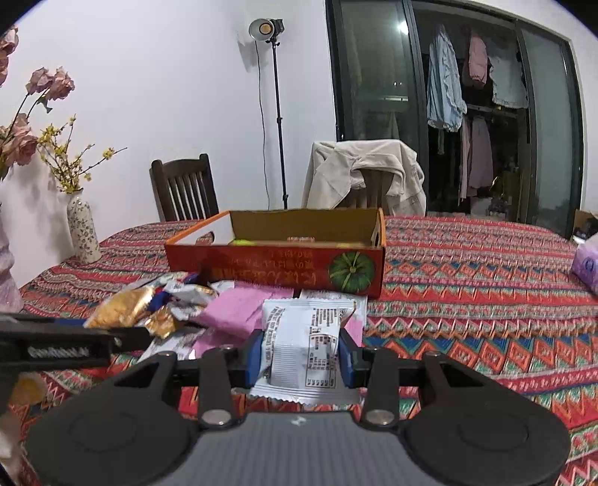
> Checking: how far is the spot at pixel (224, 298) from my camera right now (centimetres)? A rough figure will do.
Roughly 29 centimetres
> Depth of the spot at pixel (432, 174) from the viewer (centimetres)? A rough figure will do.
Roughly 282 centimetres
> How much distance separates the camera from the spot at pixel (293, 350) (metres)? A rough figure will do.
Roughly 0.12 metres
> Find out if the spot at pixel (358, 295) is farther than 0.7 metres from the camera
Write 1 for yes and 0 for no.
0
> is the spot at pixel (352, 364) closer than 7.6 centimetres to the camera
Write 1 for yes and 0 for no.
0
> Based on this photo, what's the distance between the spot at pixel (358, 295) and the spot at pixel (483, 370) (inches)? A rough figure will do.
Roughly 7 inches
